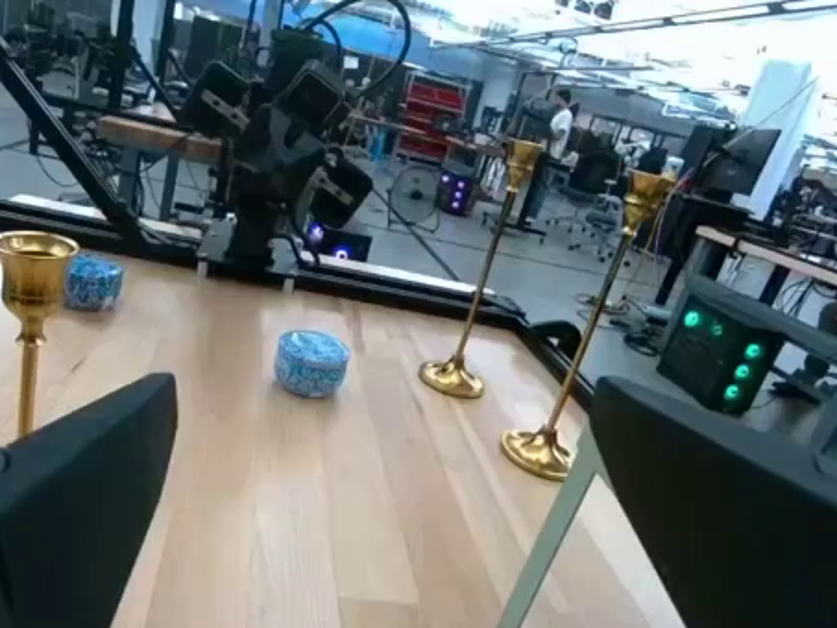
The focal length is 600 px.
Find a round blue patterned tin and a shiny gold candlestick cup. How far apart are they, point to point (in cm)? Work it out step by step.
Round blue patterned tin: at (311, 351), depth ≈ 49.8 cm
Shiny gold candlestick cup: at (36, 253), depth ≈ 24.1 cm
Difference across the image ≈ 11.8 cm
Depth difference = 49.8 - 24.1 = 25.7 cm
Total distance = √(difference across the image² + depth difference²) = √(11.8² + 25.7²) = 28.3 cm
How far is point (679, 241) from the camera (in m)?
3.91
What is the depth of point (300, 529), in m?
0.35
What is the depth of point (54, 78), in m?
2.12
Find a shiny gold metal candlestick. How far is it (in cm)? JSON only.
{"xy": [446, 375], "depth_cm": 59.2}
